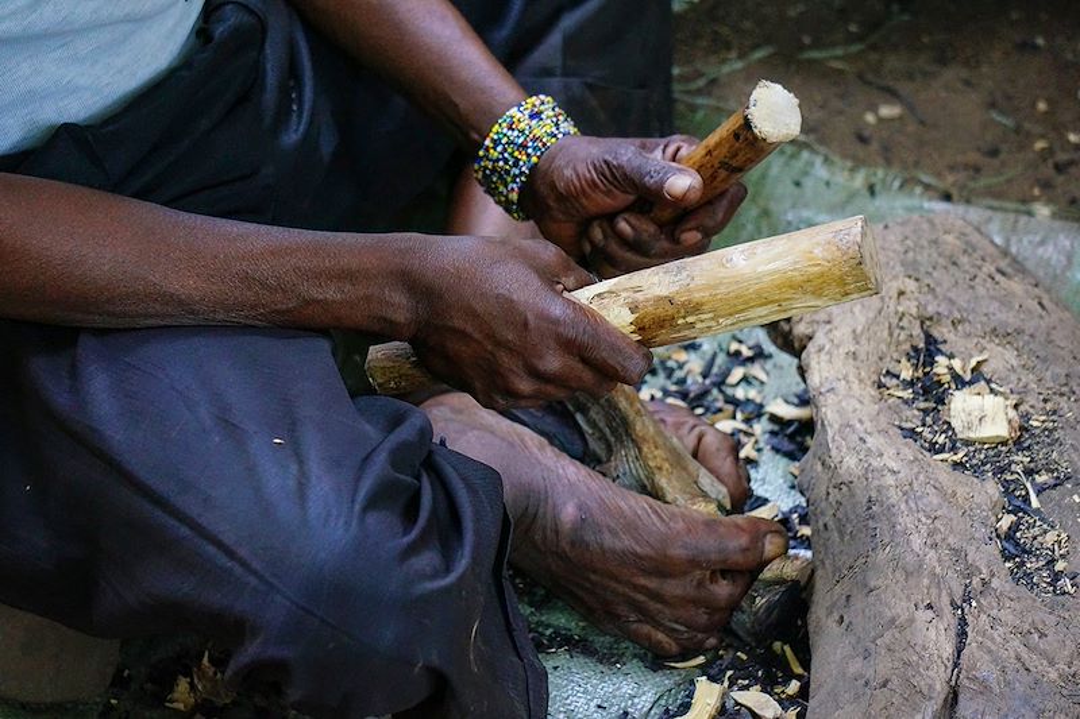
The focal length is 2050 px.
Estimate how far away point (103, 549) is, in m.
0.980
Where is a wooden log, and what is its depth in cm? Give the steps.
Pixel: (706, 293)
Opposite edges: (370, 374), (876, 256)
Size in pixels = sqrt((876 - 370)**2 + (374 - 256)**2) = 520 px
Physical size ~ 25.7 cm
Depth = focal length * physical size / size in pixels = 2050 * 25.7 / 520 = 101.3 cm
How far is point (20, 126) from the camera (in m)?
1.003
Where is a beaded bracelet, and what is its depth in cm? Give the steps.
Pixel: (519, 149)
Opposite edges: (490, 196), (550, 97)
Size in pixels = sqrt((550 - 490)**2 + (196 - 97)**2) = 116 px
Physical size ~ 6.7 cm
Depth = focal length * physical size / size in pixels = 2050 * 6.7 / 116 = 118.4 cm
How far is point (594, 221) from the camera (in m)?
1.168
